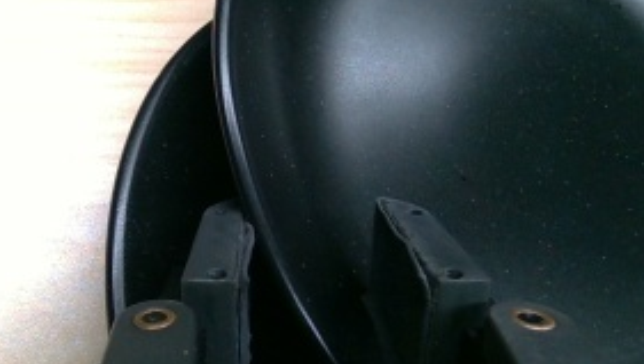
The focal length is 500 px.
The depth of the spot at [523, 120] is 7 inches.
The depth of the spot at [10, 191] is 5 inches.
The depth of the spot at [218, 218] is 4 inches.
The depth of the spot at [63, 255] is 5 inches.
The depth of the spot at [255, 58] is 5 inches.
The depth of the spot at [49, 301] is 4 inches.
